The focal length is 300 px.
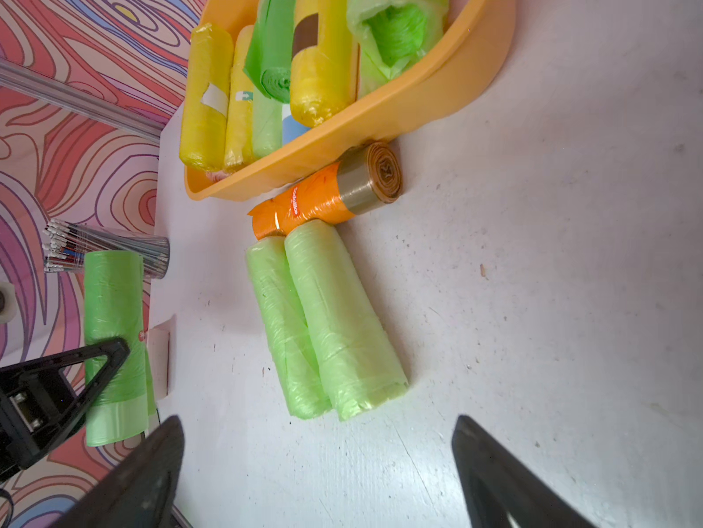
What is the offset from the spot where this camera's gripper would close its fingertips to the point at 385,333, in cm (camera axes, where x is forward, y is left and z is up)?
(12.5, -3.4, 0.3)

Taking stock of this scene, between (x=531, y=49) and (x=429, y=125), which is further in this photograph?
(x=429, y=125)

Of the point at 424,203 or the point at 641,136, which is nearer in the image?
the point at 641,136

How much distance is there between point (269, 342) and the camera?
0.249 meters

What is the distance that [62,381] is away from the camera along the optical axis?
22.0 centimetres

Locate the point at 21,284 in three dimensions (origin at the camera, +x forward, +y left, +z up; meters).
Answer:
(0.496, 0.636, -0.037)

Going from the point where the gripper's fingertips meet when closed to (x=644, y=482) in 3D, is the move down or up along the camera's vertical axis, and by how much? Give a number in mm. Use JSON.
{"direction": "down", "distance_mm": 38}

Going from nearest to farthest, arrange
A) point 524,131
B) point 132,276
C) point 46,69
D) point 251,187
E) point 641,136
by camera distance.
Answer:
point 641,136
point 524,131
point 132,276
point 251,187
point 46,69

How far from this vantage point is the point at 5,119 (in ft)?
1.653

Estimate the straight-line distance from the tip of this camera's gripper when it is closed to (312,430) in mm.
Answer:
203

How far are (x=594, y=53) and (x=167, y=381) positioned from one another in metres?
0.638

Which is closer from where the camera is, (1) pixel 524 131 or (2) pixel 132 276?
(1) pixel 524 131

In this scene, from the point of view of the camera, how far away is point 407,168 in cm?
23.5

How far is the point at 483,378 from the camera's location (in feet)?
0.621

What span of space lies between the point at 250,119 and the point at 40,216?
0.569 meters

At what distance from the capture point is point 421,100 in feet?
0.577

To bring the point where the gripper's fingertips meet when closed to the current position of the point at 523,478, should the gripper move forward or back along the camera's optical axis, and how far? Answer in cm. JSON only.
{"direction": "back", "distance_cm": 2.2}

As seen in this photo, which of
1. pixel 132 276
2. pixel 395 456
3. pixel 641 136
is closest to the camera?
pixel 641 136

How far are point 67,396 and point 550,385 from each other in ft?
1.129

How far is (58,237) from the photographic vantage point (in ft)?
1.402

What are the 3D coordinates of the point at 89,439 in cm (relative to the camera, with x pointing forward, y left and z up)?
(21.2, 20.8, -13.0)

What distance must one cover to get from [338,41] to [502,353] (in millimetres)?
206

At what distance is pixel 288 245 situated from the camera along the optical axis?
24.4cm

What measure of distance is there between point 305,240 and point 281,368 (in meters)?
0.098

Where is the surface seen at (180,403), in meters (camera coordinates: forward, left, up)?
(0.461, 0.285, -0.216)

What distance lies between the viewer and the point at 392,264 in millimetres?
237

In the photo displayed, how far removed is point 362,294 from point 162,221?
22.82 inches
